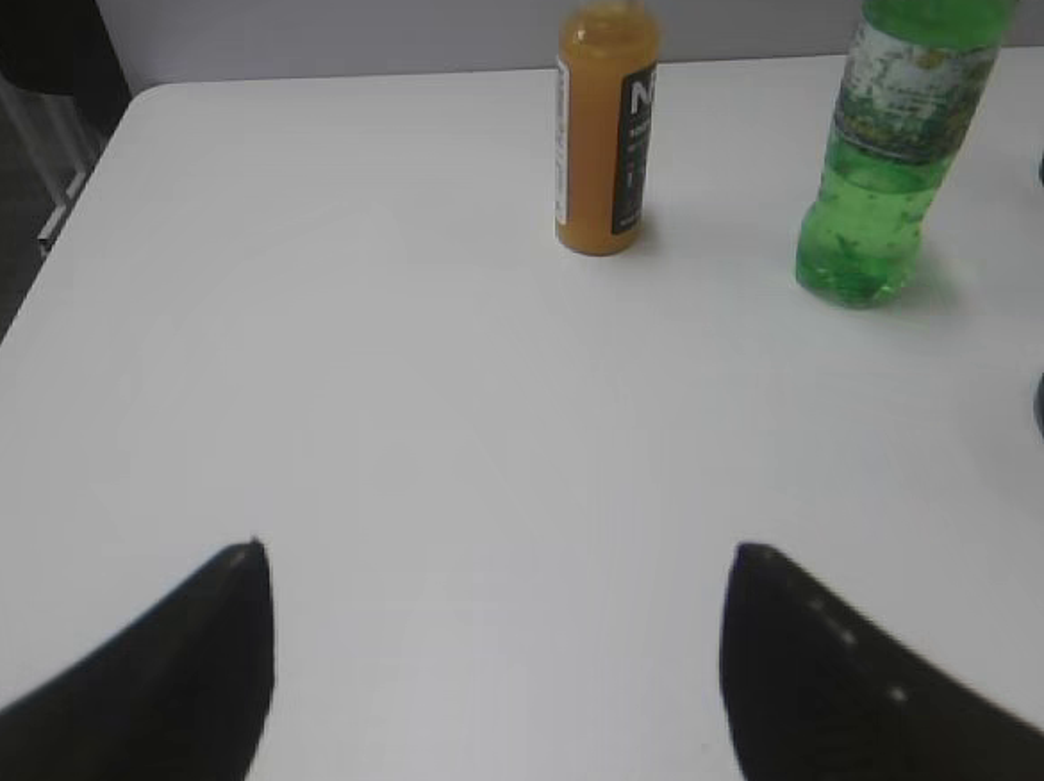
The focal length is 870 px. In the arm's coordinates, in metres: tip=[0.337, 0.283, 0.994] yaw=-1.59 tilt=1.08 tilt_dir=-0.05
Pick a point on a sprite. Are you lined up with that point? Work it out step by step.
Sprite: at (887, 150)
Where the gripper would land if it went straight down: below the picture
Gap right in the picture ≈ 0.180 m
Gap up in the picture ≈ 0.278 m
Picture right, in the arm's axes = (cos(yaw), sin(yaw)) = (cos(-1.59), sin(-1.59)) = (-0.019, -1.000)
Picture up, in the arm's axes = (-sin(yaw), cos(yaw)) = (1.000, -0.019)
Move = gap right × picture right + gap up × picture up = 0.180 × (-0.019, -1.000) + 0.278 × (1.000, -0.019) = (0.275, -0.185) m
New position = tip + move = (0.337, 0.283) + (0.275, -0.185) = (0.612, 0.098) m
Distance to move = √(0.275² + (-0.185)²) = 0.331 m
Lined up (within 0.02 m)? 0.331 ≥ 0.02, so no
